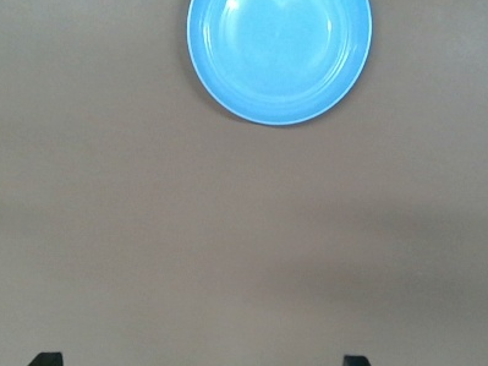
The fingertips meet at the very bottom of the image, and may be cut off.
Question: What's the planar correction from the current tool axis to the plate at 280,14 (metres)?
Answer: right 0.060 m, then up 0.214 m

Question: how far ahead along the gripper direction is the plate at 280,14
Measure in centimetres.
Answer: 38.5 cm

